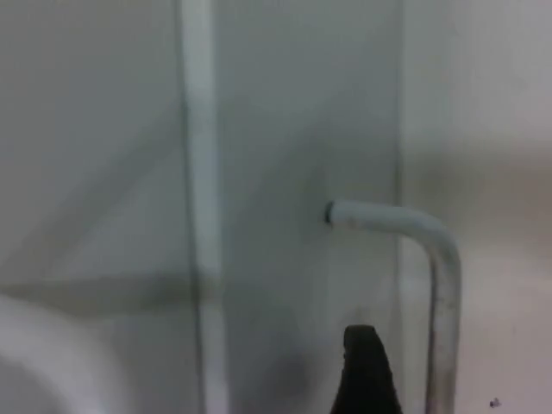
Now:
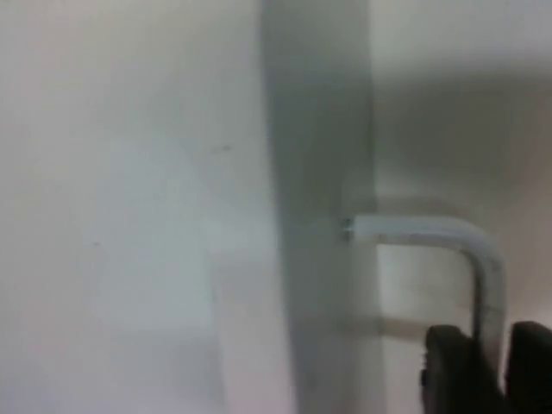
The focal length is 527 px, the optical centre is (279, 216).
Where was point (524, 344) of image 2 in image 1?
on the gripper
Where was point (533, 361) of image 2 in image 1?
on the gripper
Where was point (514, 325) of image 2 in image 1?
on the gripper
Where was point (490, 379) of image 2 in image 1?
on the gripper
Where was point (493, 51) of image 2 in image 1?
out of view
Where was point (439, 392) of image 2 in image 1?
on the gripper
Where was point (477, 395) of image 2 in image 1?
on the gripper
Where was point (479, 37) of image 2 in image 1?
out of view
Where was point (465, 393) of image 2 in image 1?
on the gripper
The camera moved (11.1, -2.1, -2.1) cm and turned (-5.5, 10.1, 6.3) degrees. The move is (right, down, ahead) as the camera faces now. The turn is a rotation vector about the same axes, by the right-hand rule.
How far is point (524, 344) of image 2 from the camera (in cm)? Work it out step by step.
In image 1: it moves with the camera, so can't triangulate
Depth by eye ≈ 11.3 cm
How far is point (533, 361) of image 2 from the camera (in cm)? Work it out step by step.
In image 1: it moves with the camera, so can't triangulate
Depth by eye ≈ 10.9 cm
